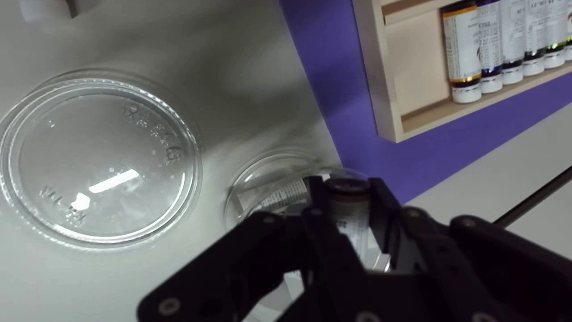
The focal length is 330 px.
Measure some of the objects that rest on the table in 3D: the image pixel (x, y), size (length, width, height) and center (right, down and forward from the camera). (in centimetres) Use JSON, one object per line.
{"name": "white plastic cap", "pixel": [468, 94], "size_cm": [1.7, 1.3, 2.7], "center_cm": [15.1, -5.9, 28.5]}

